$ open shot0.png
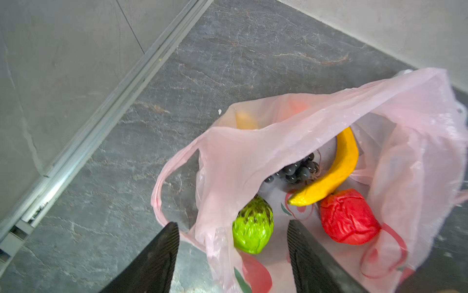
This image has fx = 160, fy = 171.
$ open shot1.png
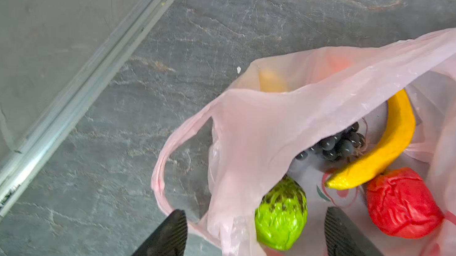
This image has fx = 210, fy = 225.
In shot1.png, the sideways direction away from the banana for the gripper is left.
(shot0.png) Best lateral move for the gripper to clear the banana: left.
